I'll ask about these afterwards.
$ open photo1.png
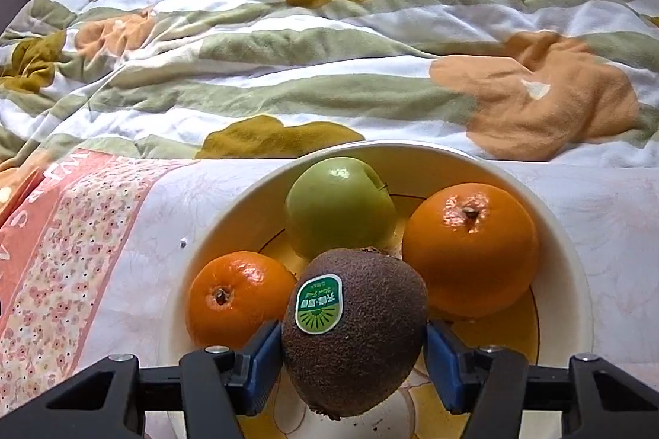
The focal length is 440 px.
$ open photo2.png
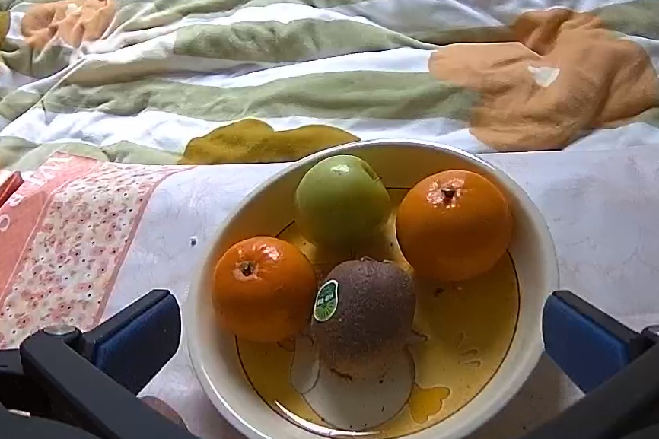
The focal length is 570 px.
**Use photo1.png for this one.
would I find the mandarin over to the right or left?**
Right

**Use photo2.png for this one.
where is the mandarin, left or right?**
Right

